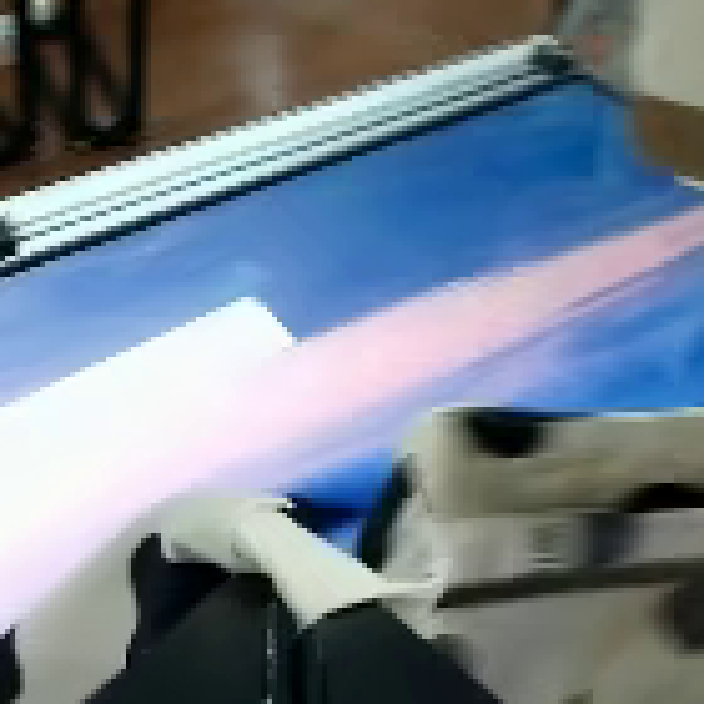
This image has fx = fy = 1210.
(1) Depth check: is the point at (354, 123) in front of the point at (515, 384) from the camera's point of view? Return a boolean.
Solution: False
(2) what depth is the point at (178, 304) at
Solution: 98.4cm
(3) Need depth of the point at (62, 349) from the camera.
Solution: 93.1cm
